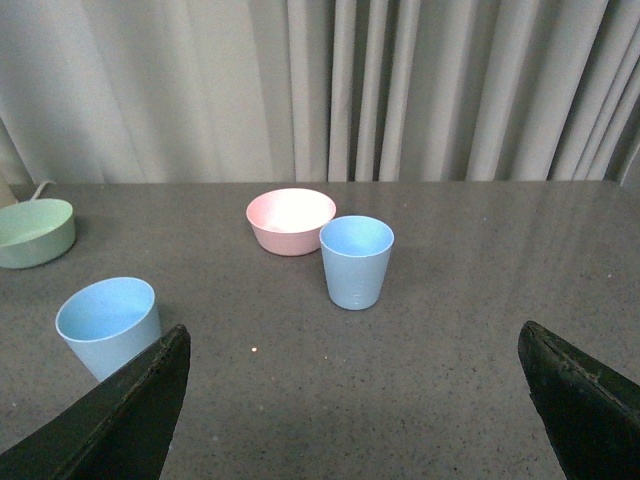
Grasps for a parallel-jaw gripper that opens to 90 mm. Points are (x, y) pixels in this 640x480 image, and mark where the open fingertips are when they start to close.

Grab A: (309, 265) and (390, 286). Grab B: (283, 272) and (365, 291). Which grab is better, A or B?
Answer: A

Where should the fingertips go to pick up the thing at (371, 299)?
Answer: [[314, 268], [393, 279]]

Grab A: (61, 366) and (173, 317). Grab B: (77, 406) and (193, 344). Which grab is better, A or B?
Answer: A

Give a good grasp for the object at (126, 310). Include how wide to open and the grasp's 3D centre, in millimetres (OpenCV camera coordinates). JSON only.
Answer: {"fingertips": [[58, 352], [167, 307]], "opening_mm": 90, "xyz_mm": [-176, 73, 343]}

